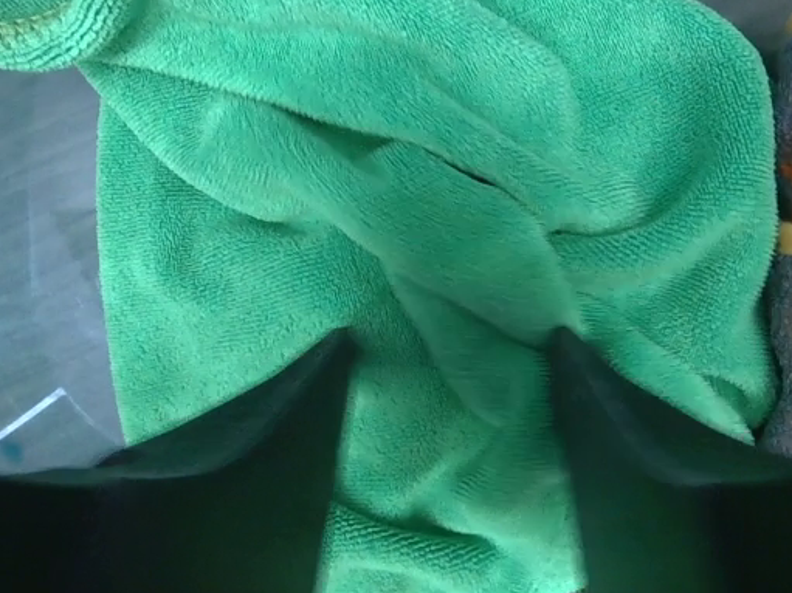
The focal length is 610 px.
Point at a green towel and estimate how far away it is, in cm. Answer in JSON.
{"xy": [400, 127], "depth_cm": 12.5}
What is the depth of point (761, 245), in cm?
13.9
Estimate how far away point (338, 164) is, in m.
0.13
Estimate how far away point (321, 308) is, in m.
0.14
